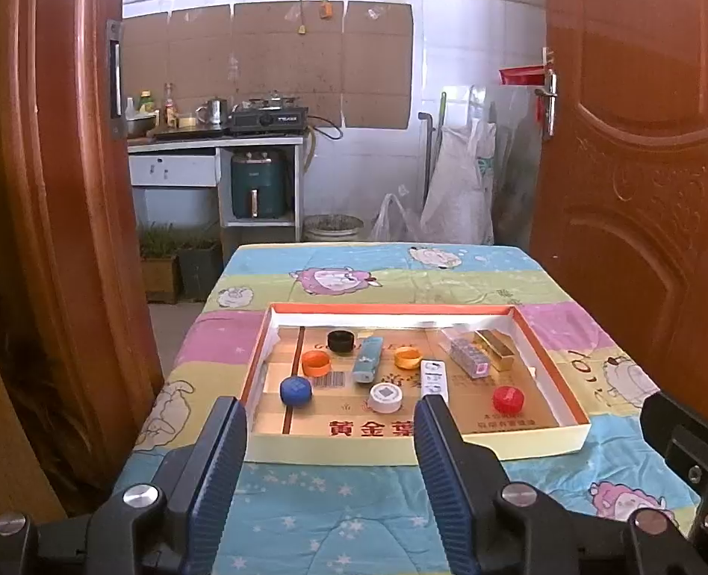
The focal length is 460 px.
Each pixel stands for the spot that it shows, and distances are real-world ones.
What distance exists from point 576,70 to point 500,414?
3.113 feet

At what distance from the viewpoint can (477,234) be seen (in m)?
1.661

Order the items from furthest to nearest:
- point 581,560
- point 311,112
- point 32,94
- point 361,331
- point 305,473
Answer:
1. point 311,112
2. point 361,331
3. point 305,473
4. point 32,94
5. point 581,560

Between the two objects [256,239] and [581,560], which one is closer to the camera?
[581,560]

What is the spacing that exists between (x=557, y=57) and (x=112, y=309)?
3.918 feet

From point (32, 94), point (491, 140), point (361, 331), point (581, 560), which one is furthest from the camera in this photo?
point (491, 140)

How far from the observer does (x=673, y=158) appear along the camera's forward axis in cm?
66.4

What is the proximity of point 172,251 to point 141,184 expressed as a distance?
14.85 inches

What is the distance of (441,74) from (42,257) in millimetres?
2253

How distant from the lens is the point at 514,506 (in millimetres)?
73

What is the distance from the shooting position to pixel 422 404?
11.8cm

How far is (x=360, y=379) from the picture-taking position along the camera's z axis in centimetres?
43.7

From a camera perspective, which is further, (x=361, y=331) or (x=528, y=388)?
(x=361, y=331)

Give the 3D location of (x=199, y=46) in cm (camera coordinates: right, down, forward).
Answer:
(-77.2, -122.3, 199.9)

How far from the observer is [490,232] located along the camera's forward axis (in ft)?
5.495

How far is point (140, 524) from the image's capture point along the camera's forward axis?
0.066 meters

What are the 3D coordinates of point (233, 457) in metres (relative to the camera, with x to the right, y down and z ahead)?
(-0.028, 0.040, 0.101)

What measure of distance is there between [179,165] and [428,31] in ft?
4.534

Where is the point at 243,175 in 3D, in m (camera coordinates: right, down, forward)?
(-0.473, -0.483, 1.890)

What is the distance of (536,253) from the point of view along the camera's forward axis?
1269 mm

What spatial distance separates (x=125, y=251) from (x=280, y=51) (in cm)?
203.7

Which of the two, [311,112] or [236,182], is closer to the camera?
[236,182]

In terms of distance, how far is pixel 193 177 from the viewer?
1.770 meters
